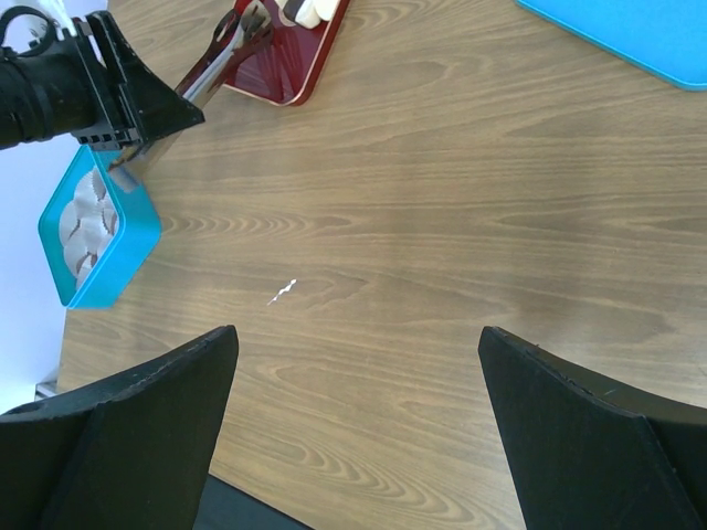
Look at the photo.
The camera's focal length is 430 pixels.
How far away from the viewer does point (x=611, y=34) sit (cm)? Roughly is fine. Its depth is about 34 cm.
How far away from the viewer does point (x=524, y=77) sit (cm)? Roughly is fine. Its depth is about 39 cm.
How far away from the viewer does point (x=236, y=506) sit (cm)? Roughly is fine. Its depth is about 49 cm.
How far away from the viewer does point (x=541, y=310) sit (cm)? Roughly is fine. Its depth is about 35 cm.
